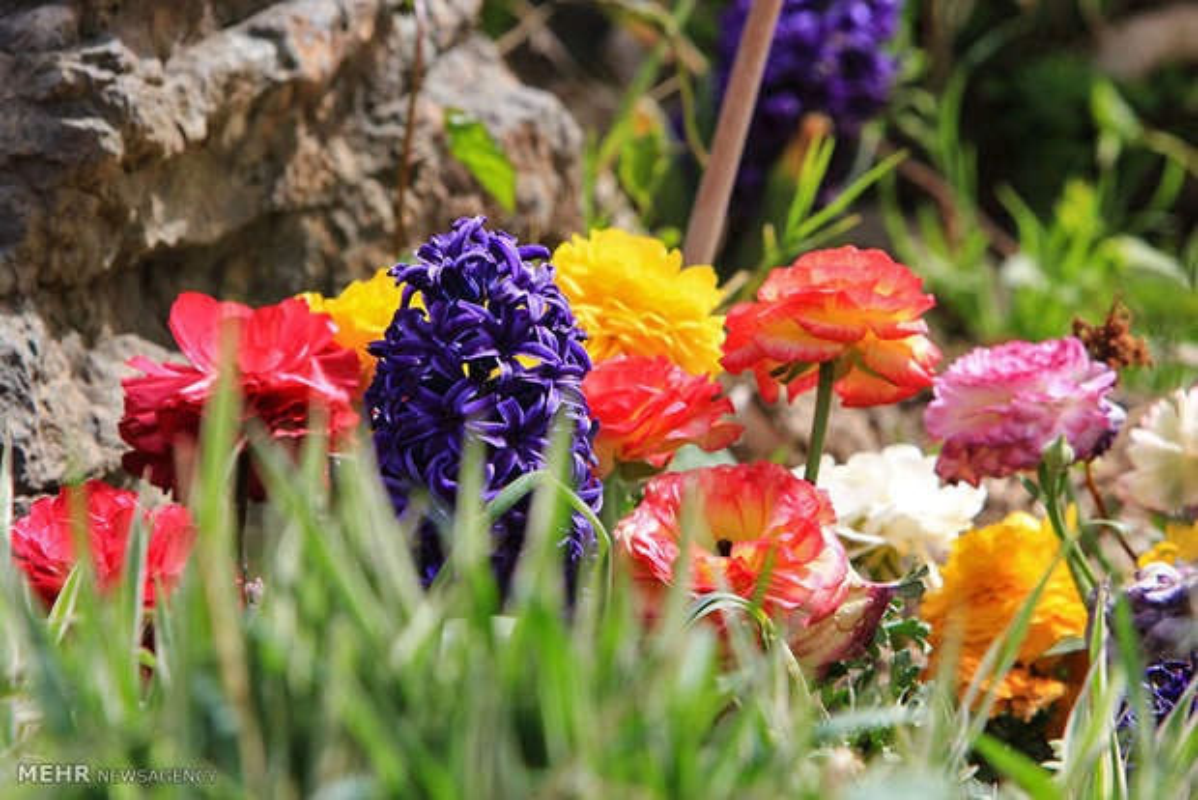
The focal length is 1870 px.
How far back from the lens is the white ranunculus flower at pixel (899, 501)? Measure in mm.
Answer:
Maybe 701mm.
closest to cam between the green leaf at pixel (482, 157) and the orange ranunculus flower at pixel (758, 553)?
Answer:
Closer: the orange ranunculus flower
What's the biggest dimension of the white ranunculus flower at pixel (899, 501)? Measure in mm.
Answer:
Probably 68mm.
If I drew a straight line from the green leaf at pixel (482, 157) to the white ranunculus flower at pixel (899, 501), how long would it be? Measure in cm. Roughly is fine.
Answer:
About 26cm, straight-line.
